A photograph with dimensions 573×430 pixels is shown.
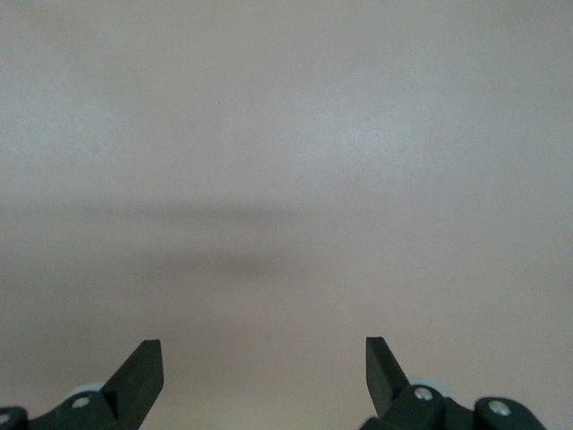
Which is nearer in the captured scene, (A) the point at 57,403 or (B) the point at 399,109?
(B) the point at 399,109

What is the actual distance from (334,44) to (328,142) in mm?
156

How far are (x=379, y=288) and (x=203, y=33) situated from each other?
0.520 meters

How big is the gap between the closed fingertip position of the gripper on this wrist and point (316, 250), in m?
0.445

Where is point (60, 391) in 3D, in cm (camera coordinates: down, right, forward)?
(33.7, -44.1, 66.3)

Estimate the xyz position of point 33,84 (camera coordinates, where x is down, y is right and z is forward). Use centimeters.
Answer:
(-22.4, -43.4, 58.4)

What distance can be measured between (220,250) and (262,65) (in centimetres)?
31.9

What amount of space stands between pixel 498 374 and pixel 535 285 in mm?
175

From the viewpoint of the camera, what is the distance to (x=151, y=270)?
623 mm

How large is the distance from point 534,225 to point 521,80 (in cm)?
24.0

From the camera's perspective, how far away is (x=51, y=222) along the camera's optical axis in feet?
2.026

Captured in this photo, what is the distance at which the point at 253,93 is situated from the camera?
1.873ft

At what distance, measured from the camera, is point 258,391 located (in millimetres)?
649

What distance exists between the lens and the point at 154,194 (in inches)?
23.73

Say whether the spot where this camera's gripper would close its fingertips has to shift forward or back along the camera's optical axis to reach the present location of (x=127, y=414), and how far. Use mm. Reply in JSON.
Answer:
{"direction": "back", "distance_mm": 42}

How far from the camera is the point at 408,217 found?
23.19 inches

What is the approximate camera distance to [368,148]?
0.576m

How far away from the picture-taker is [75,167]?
60.2 centimetres

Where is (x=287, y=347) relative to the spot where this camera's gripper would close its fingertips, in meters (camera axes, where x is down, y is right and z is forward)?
(0.179, 0.009, 0.469)

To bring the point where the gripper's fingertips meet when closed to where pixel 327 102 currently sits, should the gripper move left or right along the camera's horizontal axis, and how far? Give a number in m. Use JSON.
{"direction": "right", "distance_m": 0.074}

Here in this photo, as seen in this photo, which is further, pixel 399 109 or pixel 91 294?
pixel 91 294

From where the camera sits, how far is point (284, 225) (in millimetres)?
601

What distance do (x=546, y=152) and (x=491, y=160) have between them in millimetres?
88

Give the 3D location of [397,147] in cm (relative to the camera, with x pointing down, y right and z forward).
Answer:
(-11.5, 18.0, 57.4)
